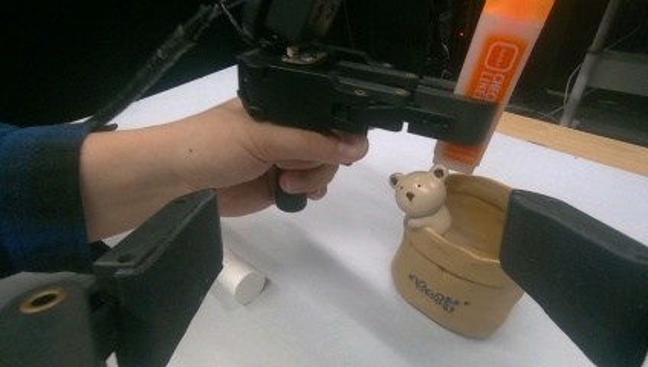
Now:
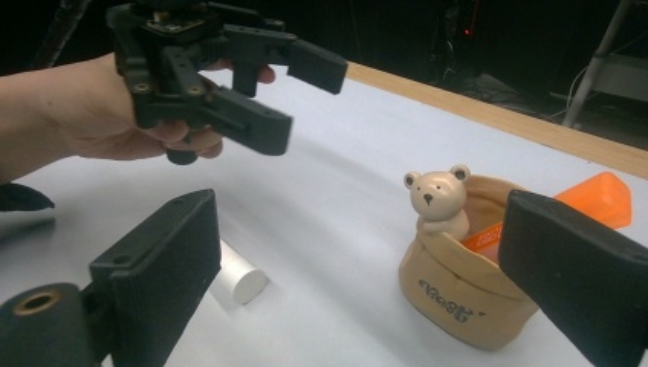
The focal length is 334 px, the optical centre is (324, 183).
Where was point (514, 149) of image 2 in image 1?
[503, 147]
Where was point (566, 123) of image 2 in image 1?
[564, 120]
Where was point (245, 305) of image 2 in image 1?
[246, 305]
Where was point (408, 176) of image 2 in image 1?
[393, 176]
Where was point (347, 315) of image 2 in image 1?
[343, 311]
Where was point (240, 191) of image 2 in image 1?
hidden
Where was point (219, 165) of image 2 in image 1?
hidden
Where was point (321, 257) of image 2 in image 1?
[318, 258]
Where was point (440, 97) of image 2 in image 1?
hidden
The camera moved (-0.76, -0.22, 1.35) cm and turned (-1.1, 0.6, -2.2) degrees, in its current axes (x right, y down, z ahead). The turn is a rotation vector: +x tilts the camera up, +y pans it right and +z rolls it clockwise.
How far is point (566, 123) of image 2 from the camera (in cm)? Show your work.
Match in image 1: (564, 120)
Lens distortion: small
Without the rotation = (564, 120) rotated by (1.1, -0.6, 2.2) degrees = (562, 123)
Shift in x = 562 - 566 = -4 px, too small to triangulate
Depth ≈ 149.8 cm
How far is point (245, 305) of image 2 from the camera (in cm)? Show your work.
Match in image 1: (246, 305)
Lens distortion: small
Without the rotation = (246, 305) rotated by (1.1, -0.6, 2.2) degrees = (238, 295)
Shift in y = 295 - 305 = -10 px
Pixels from centre = 295 - 183 = 112 px
Depth = (focal length × move down - pixels from centre × move ahead) / shift = (334 × (-0.22) - 112 × 1.35) / (-10) = (-73.48 - 151.2) / (-10) = -224.68 / (-10) = 22.5 cm
